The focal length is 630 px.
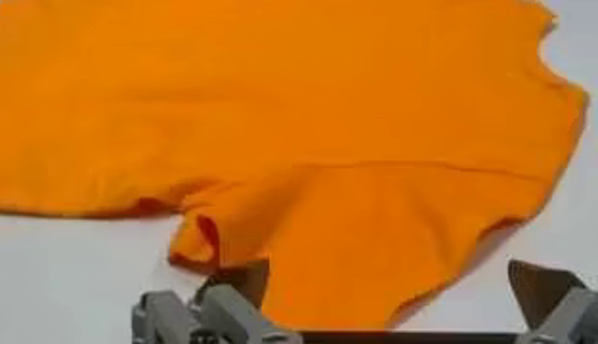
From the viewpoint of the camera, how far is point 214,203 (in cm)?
32.1

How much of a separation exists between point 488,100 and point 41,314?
0.292 meters

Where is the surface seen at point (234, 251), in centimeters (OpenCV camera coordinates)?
(-3.0, 3.7, 30.3)

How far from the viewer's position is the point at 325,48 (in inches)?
20.19

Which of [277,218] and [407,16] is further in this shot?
[407,16]

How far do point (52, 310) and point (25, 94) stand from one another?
0.238m

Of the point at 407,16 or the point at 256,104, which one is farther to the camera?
the point at 407,16

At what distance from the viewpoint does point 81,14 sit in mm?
622

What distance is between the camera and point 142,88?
0.474 metres

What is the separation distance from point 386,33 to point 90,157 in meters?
0.266

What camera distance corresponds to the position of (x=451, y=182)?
335mm

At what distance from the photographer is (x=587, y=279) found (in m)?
0.274

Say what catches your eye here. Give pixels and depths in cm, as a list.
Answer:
- orange T-shirt (241, 104): 44.1 cm

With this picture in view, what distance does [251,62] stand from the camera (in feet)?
1.647

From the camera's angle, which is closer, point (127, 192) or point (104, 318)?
point (104, 318)

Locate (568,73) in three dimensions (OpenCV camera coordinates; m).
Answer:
(0.199, -0.073, 0.441)

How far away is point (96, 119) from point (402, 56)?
0.229 metres

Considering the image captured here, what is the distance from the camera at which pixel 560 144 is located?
36.1 cm
